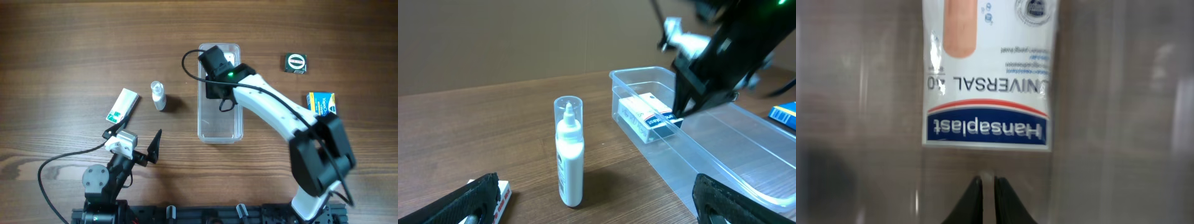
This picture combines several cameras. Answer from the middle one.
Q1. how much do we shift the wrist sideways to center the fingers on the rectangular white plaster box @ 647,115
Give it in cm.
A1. 7.4 cm to the right

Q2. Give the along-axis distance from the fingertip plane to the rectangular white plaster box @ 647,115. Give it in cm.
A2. 19.2 cm

